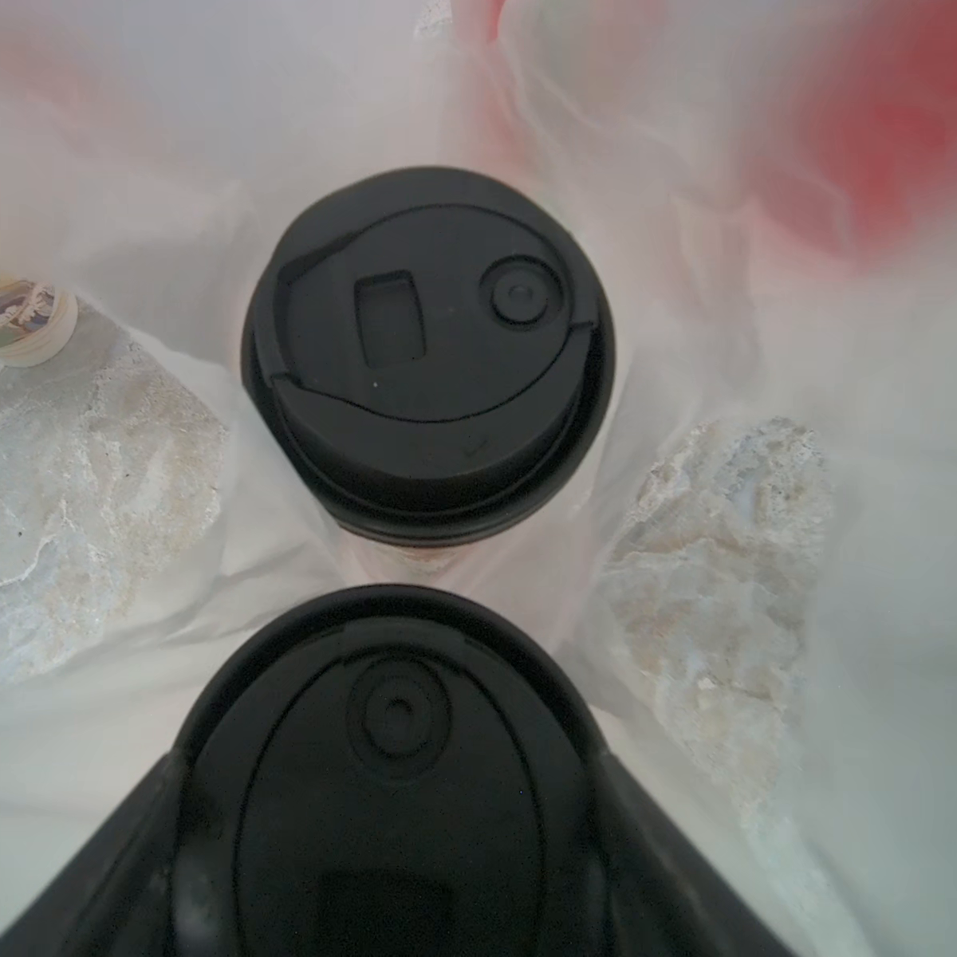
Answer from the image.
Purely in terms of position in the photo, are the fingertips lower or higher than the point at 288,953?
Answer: higher
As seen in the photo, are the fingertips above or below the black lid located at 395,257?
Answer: below
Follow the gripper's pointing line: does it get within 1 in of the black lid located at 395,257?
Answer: no
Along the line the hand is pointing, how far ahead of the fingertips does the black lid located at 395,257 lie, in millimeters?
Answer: 70
